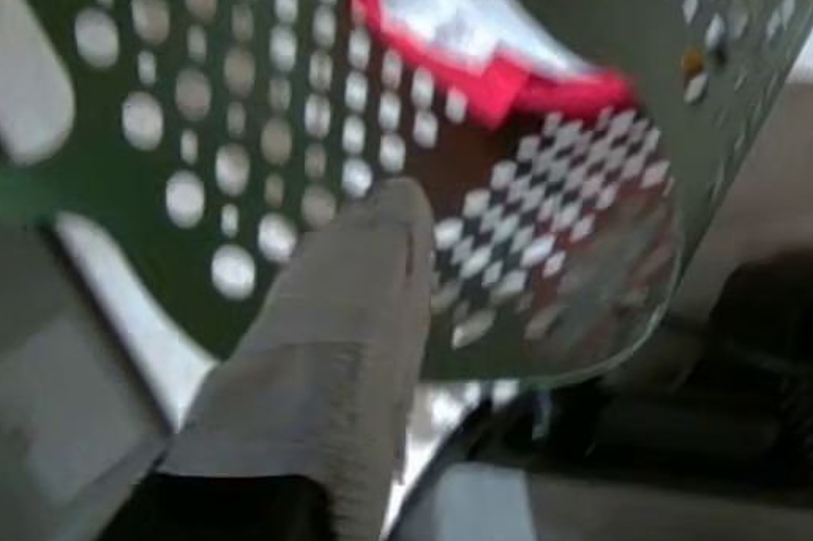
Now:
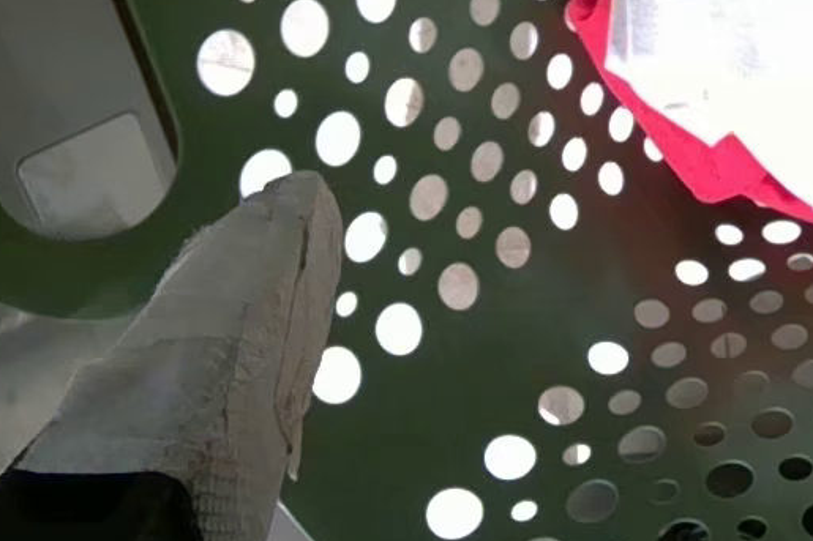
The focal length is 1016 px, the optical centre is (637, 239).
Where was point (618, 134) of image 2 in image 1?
[422, 94]
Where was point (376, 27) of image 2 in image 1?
[211, 14]
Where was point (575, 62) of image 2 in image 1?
[369, 37]
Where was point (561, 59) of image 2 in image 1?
[357, 39]
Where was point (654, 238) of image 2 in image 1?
[472, 168]
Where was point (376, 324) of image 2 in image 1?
[264, 226]
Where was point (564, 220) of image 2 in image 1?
[397, 151]
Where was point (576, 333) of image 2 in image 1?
[425, 220]
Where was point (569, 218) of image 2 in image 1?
[401, 149]
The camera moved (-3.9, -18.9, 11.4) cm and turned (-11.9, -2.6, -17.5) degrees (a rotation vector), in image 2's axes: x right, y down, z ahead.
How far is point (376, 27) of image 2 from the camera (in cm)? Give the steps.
Same point in image 1: (211, 14)
Lens distortion: small
Corrected for the turn = (211, 14) rotated by (11.9, 2.6, 17.5) degrees = (356, -336)
Shift in y = -336 - 27 = -363 px
Pixels from centre = -336 - 239 = -575 px
Depth = (focal length × move down - pixels from centre × move ahead) / shift = (1016 × (-18.9) - (-575) × 11.4) / (-363) = (-19202.4 - (-6555)) / (-363) = -12647.4 / (-363) = 34.8 cm
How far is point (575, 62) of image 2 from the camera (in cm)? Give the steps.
Same point in image 1: (369, 37)
Lens distortion: small
Corrected for the turn = (369, 37) rotated by (11.9, 2.6, 17.5) degrees = (510, -260)
Shift in y = -260 - 62 = -322 px
Pixels from centre = -260 - 239 = -499 px
Depth = (focal length × move down - pixels from centre × move ahead) / shift = (1016 × (-18.9) - (-499) × 11.4) / (-322) = (-19202.4 - (-5688.6)) / (-322) = -13513.8 / (-322) = 42.0 cm
